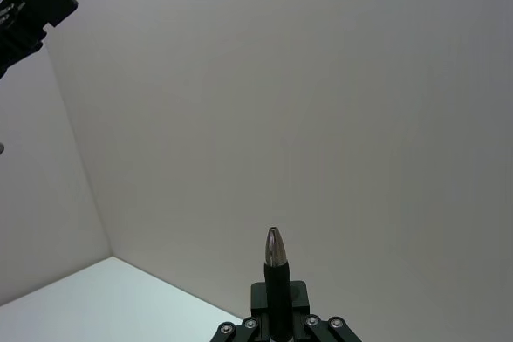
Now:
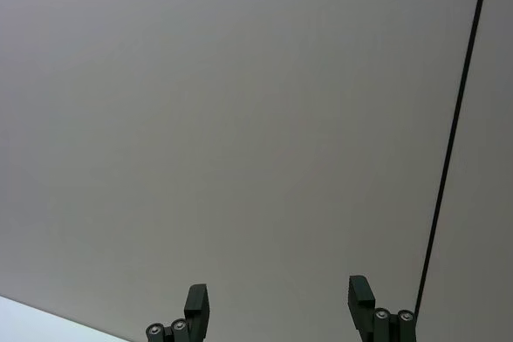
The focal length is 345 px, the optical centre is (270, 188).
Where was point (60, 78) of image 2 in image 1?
[224, 53]
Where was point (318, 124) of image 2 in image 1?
out of view
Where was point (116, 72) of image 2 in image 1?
[287, 24]
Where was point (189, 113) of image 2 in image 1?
[397, 49]
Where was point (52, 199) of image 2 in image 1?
[226, 196]
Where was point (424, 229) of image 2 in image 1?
out of view
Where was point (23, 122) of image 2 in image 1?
[192, 116]
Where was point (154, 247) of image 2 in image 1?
[349, 248]
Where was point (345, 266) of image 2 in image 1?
out of view
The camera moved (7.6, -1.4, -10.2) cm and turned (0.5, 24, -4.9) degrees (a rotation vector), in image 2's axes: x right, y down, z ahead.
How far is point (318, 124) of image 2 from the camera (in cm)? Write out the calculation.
In image 1: out of view, so can't triangulate
Depth: about 31.5 cm
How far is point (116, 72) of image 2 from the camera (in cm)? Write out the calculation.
In image 1: (287, 24)
Lens distortion: small
Corrected for the turn = (287, 24) rotated by (-0.5, -24, 4.9) degrees = (152, 13)
Parallax in y = 13 - 72 = -59 px
Pixels from centre = 13 - 188 = -175 px
Depth = (focal length * move down - pixels from centre * move ahead) / parallax = (345 * (-1.4) - (-175) * (-10.2)) / (-59) = (-483 - 1785) / (-59) = -2268 / (-59) = 38.4 cm
